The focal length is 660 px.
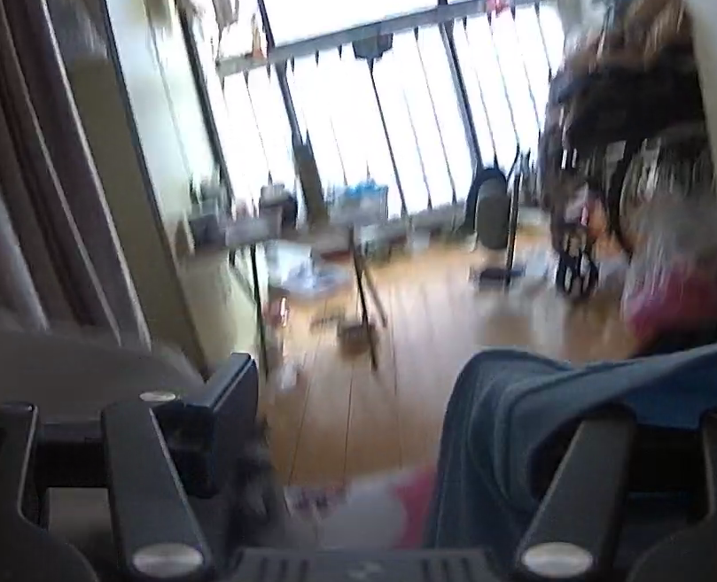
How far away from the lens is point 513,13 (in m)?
2.85

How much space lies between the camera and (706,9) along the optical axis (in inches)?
56.02

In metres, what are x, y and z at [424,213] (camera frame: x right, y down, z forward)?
(0.309, -0.360, 3.061)

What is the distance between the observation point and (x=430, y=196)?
3106 millimetres

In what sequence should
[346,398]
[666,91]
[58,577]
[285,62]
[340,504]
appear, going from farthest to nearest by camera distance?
[285,62]
[346,398]
[666,91]
[340,504]
[58,577]

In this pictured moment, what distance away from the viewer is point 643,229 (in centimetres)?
175.5

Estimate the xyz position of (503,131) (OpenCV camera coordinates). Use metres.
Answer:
(0.679, -0.735, 2.983)

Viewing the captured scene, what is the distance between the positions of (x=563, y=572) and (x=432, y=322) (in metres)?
2.34

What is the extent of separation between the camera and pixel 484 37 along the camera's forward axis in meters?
2.90

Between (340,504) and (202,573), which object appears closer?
(202,573)

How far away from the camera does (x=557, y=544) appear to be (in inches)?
2.62

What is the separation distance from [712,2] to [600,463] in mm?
1721

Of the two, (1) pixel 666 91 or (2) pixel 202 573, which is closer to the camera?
(2) pixel 202 573

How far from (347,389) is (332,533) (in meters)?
1.61

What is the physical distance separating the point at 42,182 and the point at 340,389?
3.643 feet

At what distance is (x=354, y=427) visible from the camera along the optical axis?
1856 mm

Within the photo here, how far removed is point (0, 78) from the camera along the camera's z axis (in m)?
1.41

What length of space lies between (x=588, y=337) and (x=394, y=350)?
662mm

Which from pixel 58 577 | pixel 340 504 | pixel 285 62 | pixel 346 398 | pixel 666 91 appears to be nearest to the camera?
pixel 58 577

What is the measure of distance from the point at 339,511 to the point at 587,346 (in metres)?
1.53

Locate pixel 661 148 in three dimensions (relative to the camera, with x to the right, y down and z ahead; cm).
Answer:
(87.2, -39.2, 173.6)

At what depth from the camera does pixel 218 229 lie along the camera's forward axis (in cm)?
214.4
